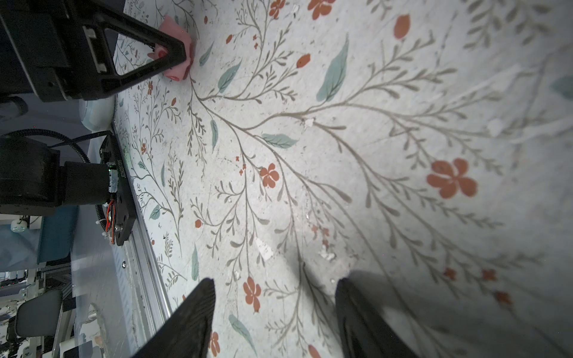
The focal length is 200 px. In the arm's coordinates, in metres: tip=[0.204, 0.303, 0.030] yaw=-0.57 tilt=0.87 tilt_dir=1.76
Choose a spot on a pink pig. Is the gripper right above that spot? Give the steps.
Pink pig: at (178, 72)
Where the gripper would land: (299, 275)
Offset right in the picture ~ -0.126 m
Offset up in the picture ~ 0.157 m
Picture right, in the arm's axes = (cos(yaw), sin(yaw)) = (cos(-0.57), sin(-0.57)) = (0.842, -0.540)
Picture up, in the arm's axes = (-sin(yaw), cos(yaw)) = (0.540, 0.842)
Move = offset right * picture right + offset up * picture up = -0.126 * (0.842, -0.540) + 0.157 * (0.540, 0.842) = (-0.021, 0.200) m
Goal = tip + move = (0.204, 0.303) + (-0.021, 0.200) = (0.183, 0.503) m
Length of the move = sqrt((-0.021)**2 + 0.200**2) = 0.201 m
Lined up (within 0.02 m)? 0.201 >= 0.02, so no
